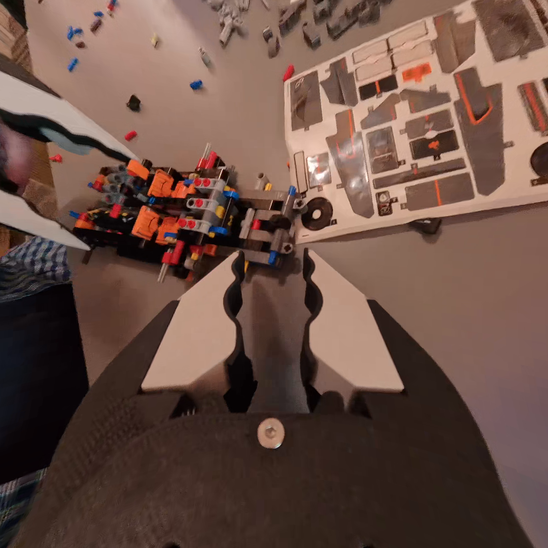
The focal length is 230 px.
From the lens, point (424, 231) is about 135 millimetres away.
The estimated depth of point (496, 461) from the camera is 104 millimetres.
The distance between the lens and point (460, 124) is 137 millimetres.
Measured point to point, point (87, 207) and point (5, 232) are 2418 millimetres apart.
Point (219, 355) and point (135, 49) sit about 449 millimetres from each other.
The image puts point (87, 207) at a depth of 270 millimetres.
The depth of point (219, 355) is 70 millimetres.
Seen from the camera, point (135, 49) lies at a depth of 316 millimetres.
